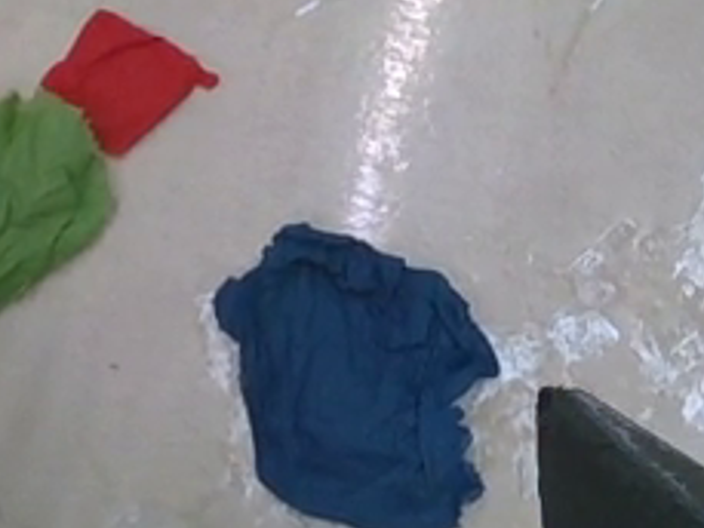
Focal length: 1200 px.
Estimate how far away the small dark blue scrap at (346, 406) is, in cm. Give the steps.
Real size ≈ 8.8 cm
Edge pixels: (332, 519), (367, 245)
Apparent size = √((367 - 332)² + (519 - 245)²) = 276 px
Distance = focal length × real size / apparent size = 1200 × 8.8 / 276 = 38.3 cm
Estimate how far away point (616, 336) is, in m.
0.381
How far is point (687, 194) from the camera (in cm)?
38.8
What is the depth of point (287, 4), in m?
0.421
